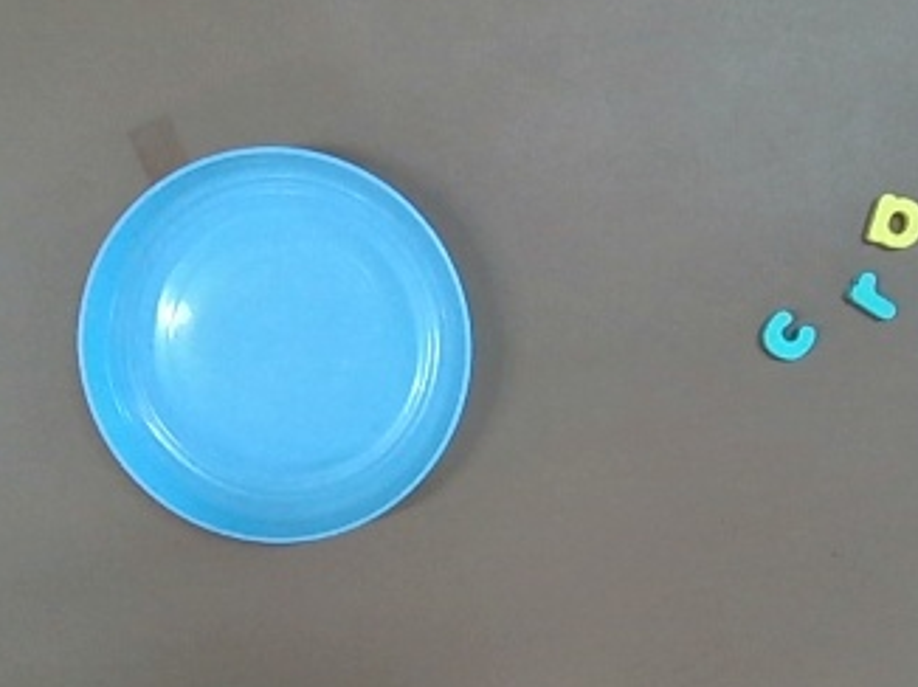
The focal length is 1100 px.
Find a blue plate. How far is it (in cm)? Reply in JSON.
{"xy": [277, 336], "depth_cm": 56.2}
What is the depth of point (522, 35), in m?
0.54
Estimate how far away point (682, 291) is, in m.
0.56
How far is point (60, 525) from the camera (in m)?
0.58
